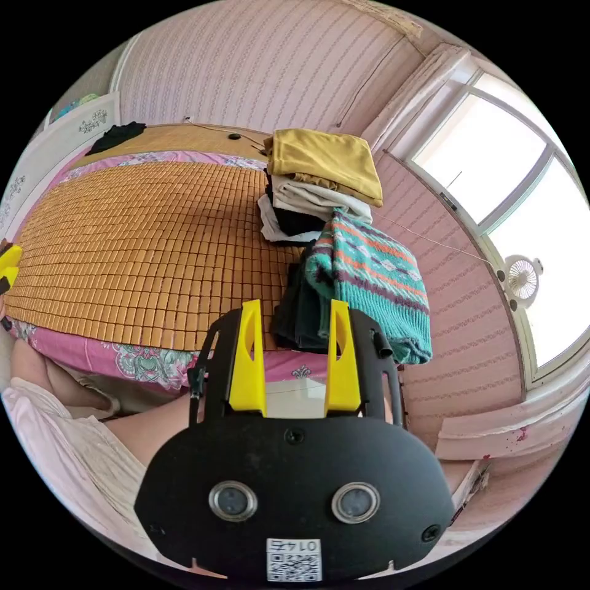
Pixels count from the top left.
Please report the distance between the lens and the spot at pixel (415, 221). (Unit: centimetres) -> The camera is 104.8cm from the spot at pixel (415, 221).
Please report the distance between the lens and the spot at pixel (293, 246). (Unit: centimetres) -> The camera is 65.8cm from the spot at pixel (293, 246).
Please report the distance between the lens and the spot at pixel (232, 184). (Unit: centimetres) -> The camera is 72.8cm from the spot at pixel (232, 184).
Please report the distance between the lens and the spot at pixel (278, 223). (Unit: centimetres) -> The camera is 60.0cm from the spot at pixel (278, 223).
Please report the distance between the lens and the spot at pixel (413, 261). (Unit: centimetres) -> The camera is 45.2cm from the spot at pixel (413, 261).
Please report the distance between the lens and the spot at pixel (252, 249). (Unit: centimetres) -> The camera is 58.8cm from the spot at pixel (252, 249).
